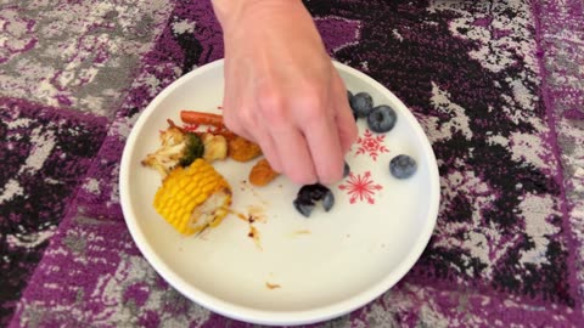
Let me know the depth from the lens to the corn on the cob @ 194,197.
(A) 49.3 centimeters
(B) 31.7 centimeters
(A) 49.3 centimeters
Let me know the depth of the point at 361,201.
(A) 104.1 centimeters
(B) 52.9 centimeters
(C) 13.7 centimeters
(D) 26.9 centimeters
(B) 52.9 centimeters
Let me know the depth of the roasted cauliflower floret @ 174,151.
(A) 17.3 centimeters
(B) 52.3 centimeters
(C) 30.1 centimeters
(B) 52.3 centimeters
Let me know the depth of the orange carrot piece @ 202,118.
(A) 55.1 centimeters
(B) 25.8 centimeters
(A) 55.1 centimeters
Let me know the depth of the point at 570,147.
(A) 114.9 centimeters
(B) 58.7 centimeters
(B) 58.7 centimeters
